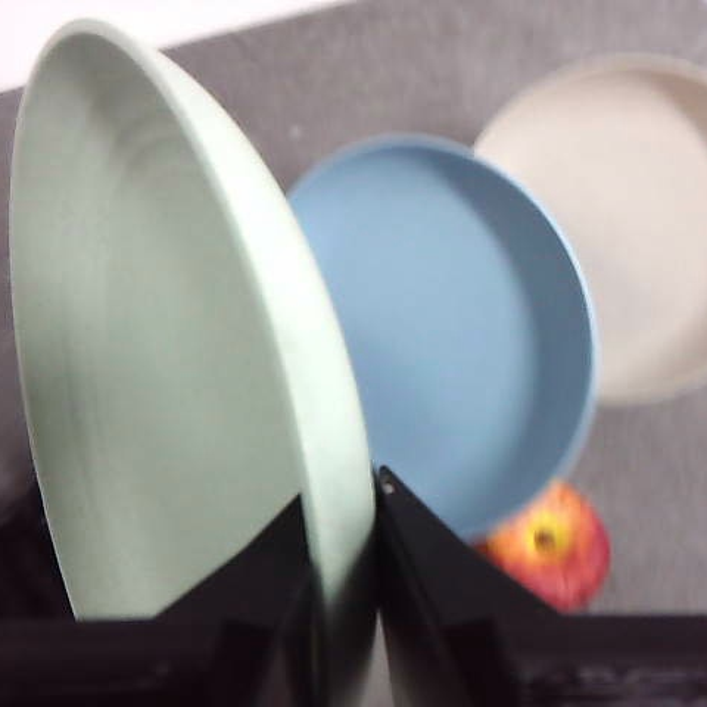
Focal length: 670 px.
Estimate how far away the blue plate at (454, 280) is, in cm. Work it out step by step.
True span: about 17.0 cm
Edges: (404, 137), (522, 504)
Span in pixels = sqrt((522 - 404)^2 + (504 - 137)^2) = 386 px
Distance = focal length * true span / span in pixels = 670 * 17.0 / 386 = 29.5 cm
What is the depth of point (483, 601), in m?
0.081
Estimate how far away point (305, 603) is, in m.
0.089
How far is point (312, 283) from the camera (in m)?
0.105
